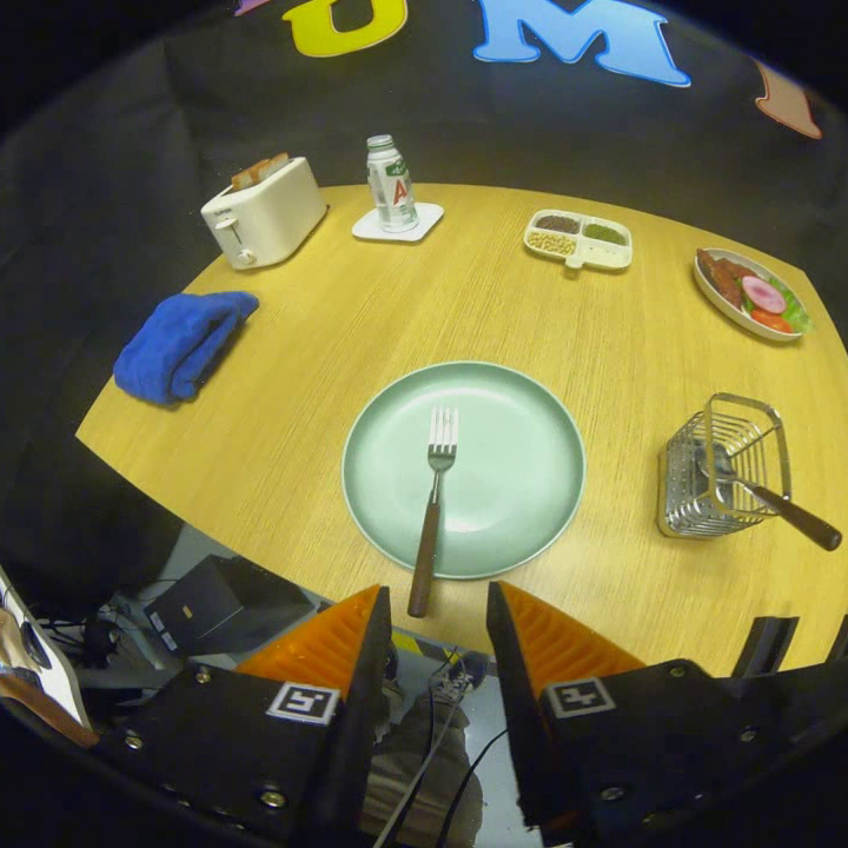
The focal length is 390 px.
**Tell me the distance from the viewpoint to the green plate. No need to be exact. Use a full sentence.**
In camera coordinates, the green plate has a depth of 33 centimetres.

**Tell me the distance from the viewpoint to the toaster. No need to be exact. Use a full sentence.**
In camera coordinates, the toaster has a depth of 45 centimetres.

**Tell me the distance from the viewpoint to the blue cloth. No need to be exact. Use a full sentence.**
In camera coordinates, the blue cloth has a depth of 39 centimetres.

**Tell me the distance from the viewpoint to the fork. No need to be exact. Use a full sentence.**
In camera coordinates, the fork has a depth of 29 centimetres.

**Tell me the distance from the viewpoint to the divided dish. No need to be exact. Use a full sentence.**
In camera coordinates, the divided dish has a depth of 47 centimetres.

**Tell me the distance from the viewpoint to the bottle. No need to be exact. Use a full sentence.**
In camera coordinates, the bottle has a depth of 45 centimetres.

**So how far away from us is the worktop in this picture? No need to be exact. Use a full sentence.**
From the viewpoint of this photo, the worktop is 44 centimetres away.

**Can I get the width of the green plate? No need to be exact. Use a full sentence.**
The true width of the green plate is 21 centimetres.

